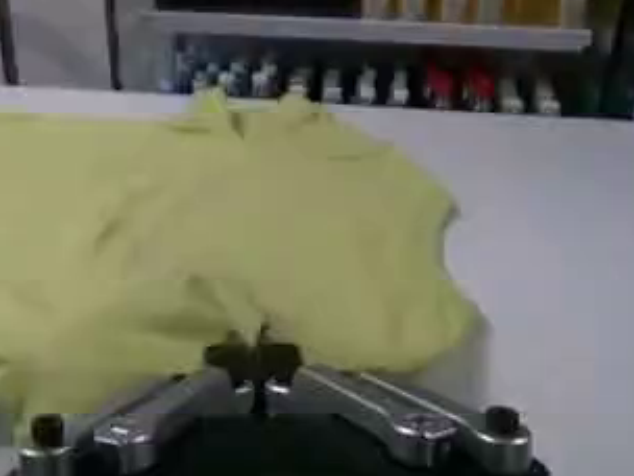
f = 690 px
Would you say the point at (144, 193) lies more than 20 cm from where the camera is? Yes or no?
Yes.
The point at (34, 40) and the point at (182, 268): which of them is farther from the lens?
point at (34, 40)
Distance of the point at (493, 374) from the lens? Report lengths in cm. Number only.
36.2
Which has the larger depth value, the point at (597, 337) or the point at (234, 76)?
point at (234, 76)
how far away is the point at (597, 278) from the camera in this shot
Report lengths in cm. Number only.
44.7
